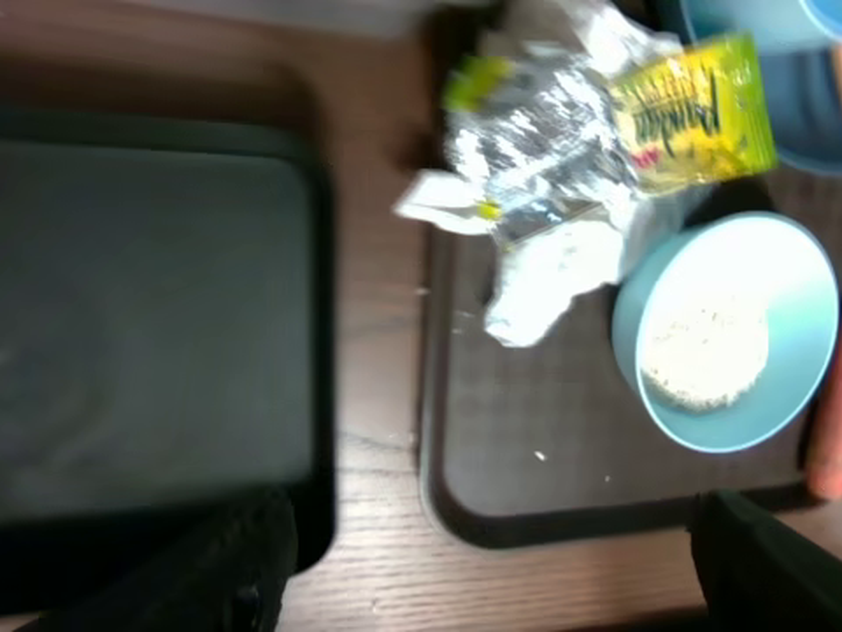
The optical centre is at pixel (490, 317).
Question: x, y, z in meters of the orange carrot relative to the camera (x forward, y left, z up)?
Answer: (0.351, -0.215, -0.054)

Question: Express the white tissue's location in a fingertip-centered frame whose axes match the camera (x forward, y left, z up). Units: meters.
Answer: (0.178, -0.026, 0.047)

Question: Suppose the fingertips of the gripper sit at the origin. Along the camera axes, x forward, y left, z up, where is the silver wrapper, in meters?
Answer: (0.137, -0.029, 0.120)

